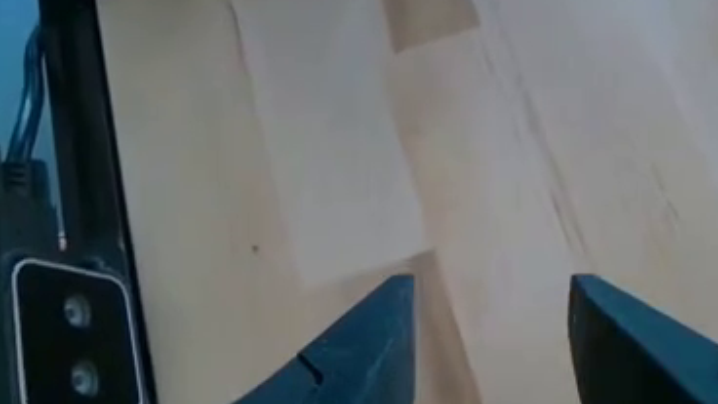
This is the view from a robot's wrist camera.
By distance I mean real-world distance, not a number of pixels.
Judging from the image, how far is the spot at (209,291) from the spot at (518,235)? -> 10.1 cm
closer to camera: the spot at (377,36) or the spot at (518,235)? -> the spot at (518,235)
What's the distance from my viewpoint to the spot at (584,53)? -> 20.5 cm
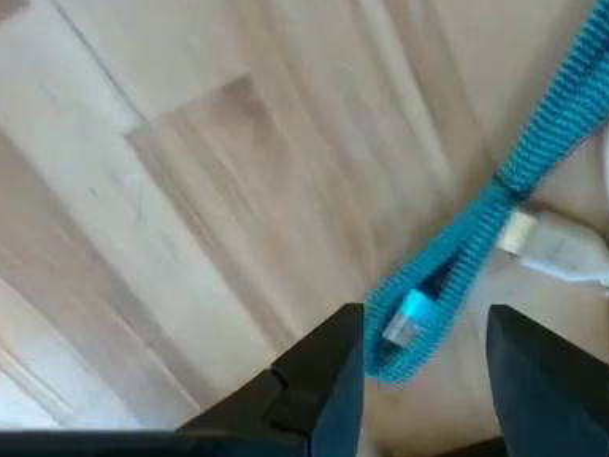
Judging from the image, how far is the spot at (181,286) from the spot at (444,54)? -> 11.6 cm
closer to camera: the spot at (460,451) or the spot at (444,75)? -> the spot at (444,75)
What's the distance from my viewpoint to the spot at (181,286)? -> 18.7 cm
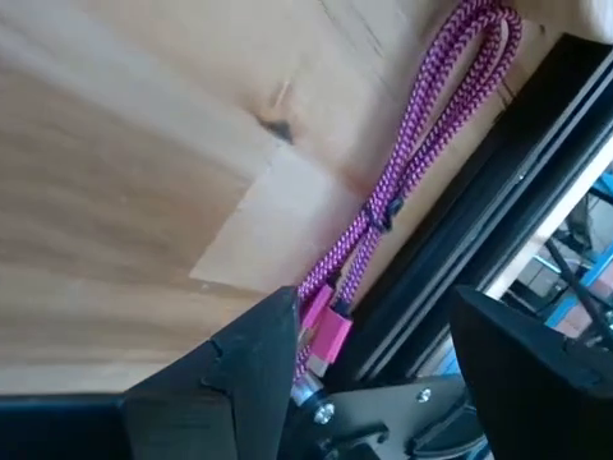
Judging from the image, how far is the spot at (259,295) from the black frame rail located at (524,217)? -> 13.9 cm
closer to camera: the black frame rail located at (524,217) or the spot at (605,81)? -> the spot at (605,81)
What's the distance from my viewpoint to the spot at (548,171)? -> 19.2 cm
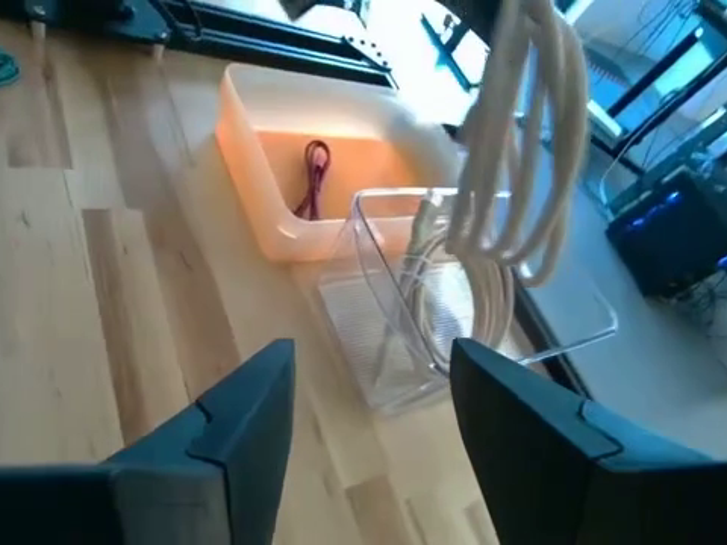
Judging from the image, how far is the spot at (571,401) from the spot at (695,353)? -> 311.2 cm
closer to camera: the spot at (232,494) or the spot at (620,26)? -> the spot at (232,494)
What's the distance from my viewpoint to the spot at (571,401)? -> 7.7 cm
